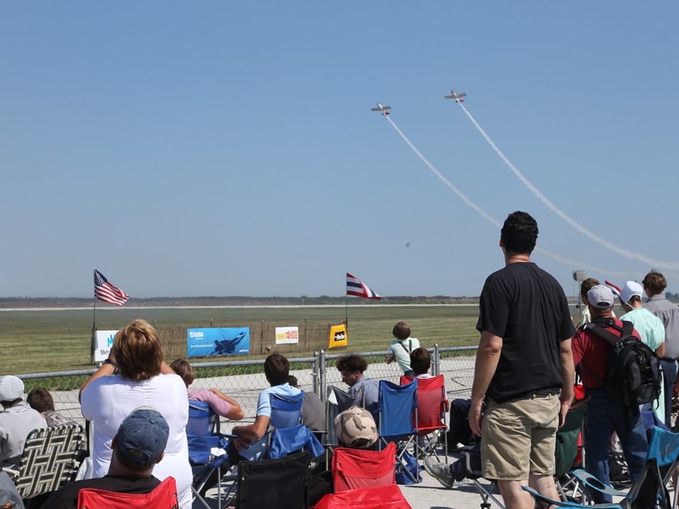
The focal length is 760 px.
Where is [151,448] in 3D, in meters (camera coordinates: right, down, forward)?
(-0.74, 0.77, 2.99)

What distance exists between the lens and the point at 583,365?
18.4ft

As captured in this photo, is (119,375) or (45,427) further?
(45,427)

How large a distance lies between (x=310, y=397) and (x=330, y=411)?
0.56 meters

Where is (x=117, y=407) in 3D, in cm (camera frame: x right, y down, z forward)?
(-107, 74, 366)

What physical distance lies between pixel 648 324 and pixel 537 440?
8.93ft

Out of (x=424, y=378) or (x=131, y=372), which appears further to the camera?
(x=424, y=378)

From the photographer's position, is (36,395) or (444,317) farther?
(444,317)

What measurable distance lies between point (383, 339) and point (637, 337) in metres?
31.2

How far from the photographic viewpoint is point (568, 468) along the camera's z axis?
5790mm

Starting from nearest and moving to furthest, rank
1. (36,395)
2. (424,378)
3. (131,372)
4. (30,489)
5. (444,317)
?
(131,372) < (30,489) < (36,395) < (424,378) < (444,317)

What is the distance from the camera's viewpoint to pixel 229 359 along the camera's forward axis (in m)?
26.6

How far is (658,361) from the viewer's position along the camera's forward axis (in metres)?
5.53

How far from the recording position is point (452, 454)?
8.71m

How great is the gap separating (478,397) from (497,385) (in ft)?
0.44

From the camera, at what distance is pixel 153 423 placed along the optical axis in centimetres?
303

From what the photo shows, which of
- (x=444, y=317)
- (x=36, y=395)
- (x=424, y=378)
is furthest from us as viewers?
(x=444, y=317)

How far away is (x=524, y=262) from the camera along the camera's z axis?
4.39 meters

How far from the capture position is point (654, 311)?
7.64 m

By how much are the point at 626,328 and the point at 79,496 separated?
4.24 metres

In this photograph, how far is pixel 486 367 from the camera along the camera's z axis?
4.09 meters

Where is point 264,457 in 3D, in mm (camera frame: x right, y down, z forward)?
(-577, 1576, 5847)

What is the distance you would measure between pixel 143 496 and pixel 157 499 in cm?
6
